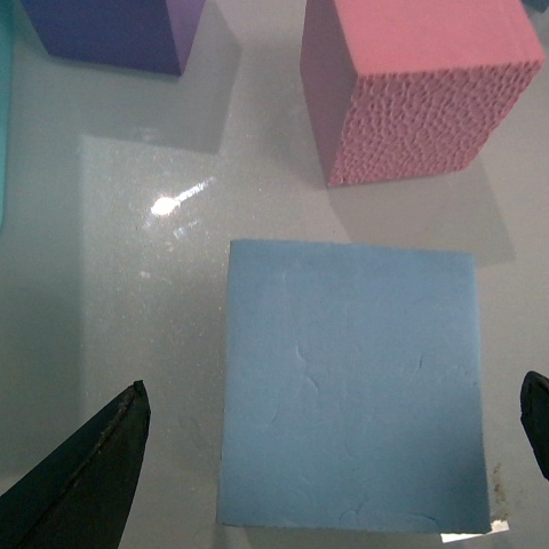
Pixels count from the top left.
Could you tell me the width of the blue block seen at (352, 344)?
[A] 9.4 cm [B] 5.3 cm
[B]

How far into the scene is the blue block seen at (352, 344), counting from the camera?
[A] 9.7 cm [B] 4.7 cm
[A]

